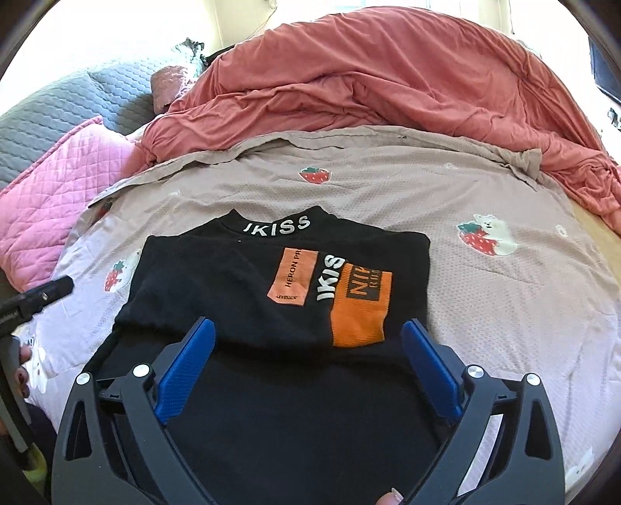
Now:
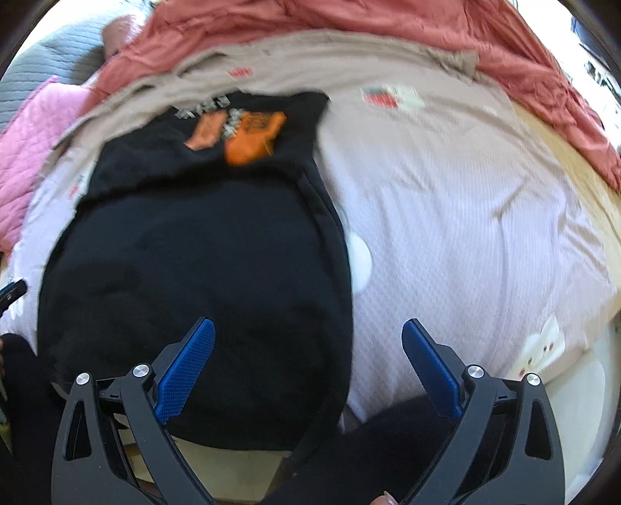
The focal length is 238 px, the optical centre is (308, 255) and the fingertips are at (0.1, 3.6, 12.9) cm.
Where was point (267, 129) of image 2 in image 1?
[380, 301]
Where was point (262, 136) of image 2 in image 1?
[375, 314]
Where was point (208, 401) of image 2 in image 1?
out of view
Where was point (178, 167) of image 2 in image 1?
[263, 335]
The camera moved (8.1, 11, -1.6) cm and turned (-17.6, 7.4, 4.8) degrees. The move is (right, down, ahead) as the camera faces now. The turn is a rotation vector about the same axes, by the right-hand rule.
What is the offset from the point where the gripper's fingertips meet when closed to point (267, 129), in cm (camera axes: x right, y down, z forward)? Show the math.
In image 1: (380, 301)
Lens distortion: too large to triangulate
Depth by eye: about 23.6 cm
Right of the camera: about -4.6 cm
Down from the camera: about -14.1 cm
From the fingertips = (right, down, depth) - fingertips = (-4.6, -14.1, 23.6) - (0.1, 3.6, 12.9) = (-4.7, -17.7, 10.7) cm
Between the fingers? no
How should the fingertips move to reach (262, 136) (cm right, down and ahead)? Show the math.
In image 1: (375, 314)
Lens distortion: too large to triangulate
Depth by eye: about 23.1 cm
Right of the camera: about -4.9 cm
Down from the camera: about -12.8 cm
From the fingertips = (right, down, depth) - fingertips = (-4.9, -12.8, 23.1) - (0.1, 3.6, 12.9) = (-5.0, -16.4, 10.2) cm
Between the fingers? no
